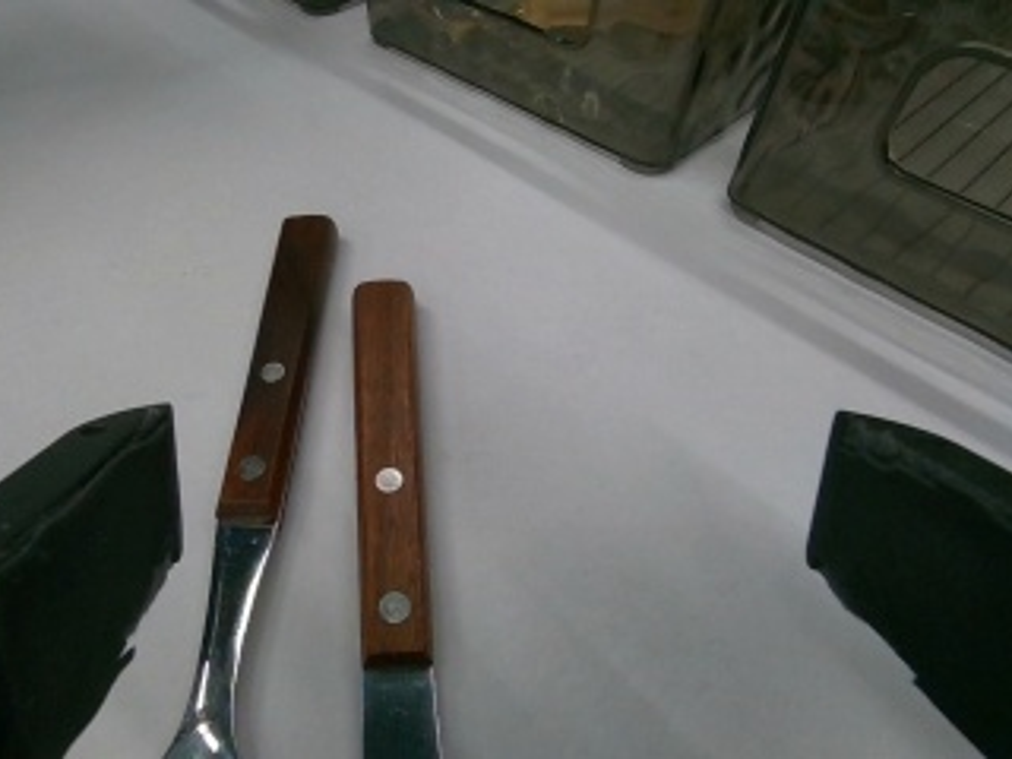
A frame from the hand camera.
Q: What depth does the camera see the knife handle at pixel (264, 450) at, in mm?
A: 150
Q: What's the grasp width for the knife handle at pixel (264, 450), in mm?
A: 13
